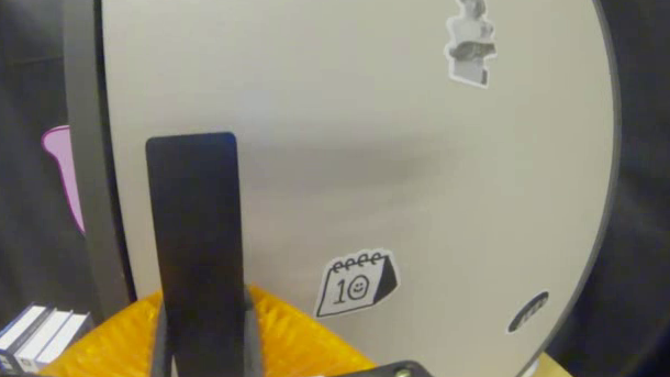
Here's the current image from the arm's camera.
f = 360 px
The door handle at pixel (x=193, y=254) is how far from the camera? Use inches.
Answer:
4.3 in
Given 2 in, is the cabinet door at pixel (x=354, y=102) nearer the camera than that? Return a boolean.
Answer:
false
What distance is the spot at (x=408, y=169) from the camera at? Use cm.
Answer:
16.9 cm
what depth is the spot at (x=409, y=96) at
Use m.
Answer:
0.161 m
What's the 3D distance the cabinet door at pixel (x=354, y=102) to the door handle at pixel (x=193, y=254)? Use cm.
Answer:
9.7 cm
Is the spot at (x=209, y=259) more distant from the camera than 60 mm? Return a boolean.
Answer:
true
